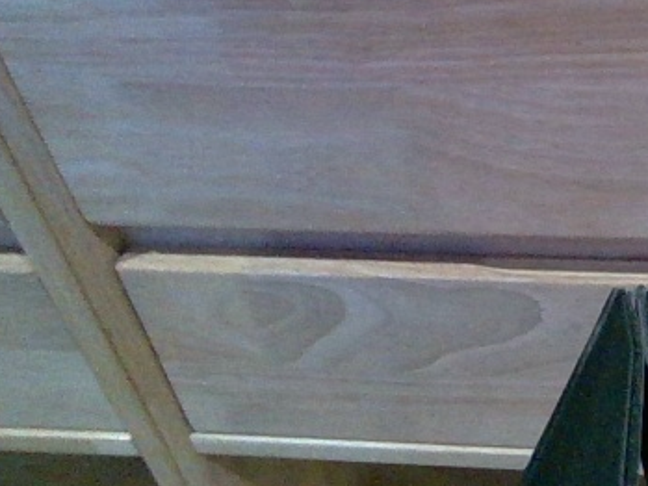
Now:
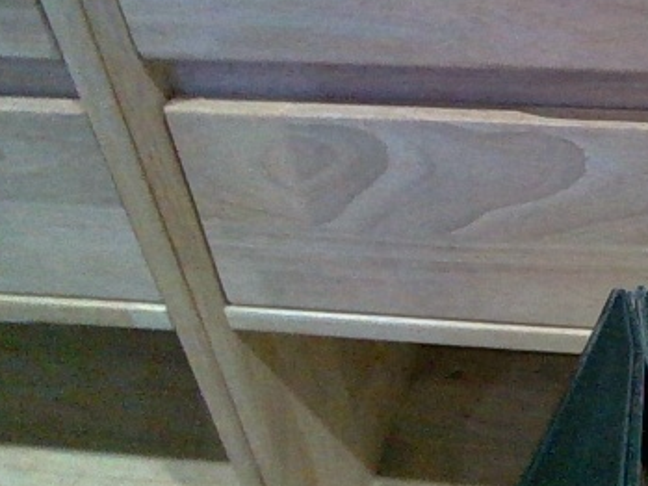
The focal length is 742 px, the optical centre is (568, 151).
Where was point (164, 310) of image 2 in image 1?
[128, 439]
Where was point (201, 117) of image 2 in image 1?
[154, 274]
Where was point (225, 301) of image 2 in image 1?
[190, 429]
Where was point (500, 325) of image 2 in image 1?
[465, 448]
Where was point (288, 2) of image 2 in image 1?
[235, 177]
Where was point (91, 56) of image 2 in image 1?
[37, 224]
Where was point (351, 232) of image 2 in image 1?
[312, 371]
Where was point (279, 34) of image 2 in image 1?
[228, 204]
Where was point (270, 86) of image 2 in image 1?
[222, 243]
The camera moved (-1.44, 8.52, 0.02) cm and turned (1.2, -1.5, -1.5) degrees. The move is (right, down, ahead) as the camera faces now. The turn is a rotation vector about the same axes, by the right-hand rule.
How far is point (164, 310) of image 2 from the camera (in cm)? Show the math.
In image 1: (128, 439)
Lens distortion: small
With the camera's turn undone = (128, 439) rotated by (-1.2, 1.5, 1.5) degrees = (143, 441)
Parallax in y = 441 − 310 = 131 px
Pixels from centre = 441 − 151 = 290 px
Depth = (focal length × move down − pixels from centre × move ahead) ÷ parallax = (742 × 8.52 − 290 × 0.02) ÷ 131 = (6321.84 − 5.8) ÷ 131 = 6316.04 ÷ 131 = 48.2 cm
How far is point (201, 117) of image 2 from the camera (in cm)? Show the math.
In image 1: (154, 274)
Lens distortion: small
With the camera's turn undone = (154, 274) rotated by (-1.2, 1.5, 1.5) degrees = (174, 278)
Parallax in y = 278 − 117 = 161 px
Pixels from centre = 278 − 151 = 127 px
Depth = (focal length × move down − pixels from centre × move ahead) ÷ parallax = (742 × 8.52 − 127 × 0.02) ÷ 161 = (6321.84 − 2.54) ÷ 161 = 6319.3 ÷ 161 = 39.3 cm
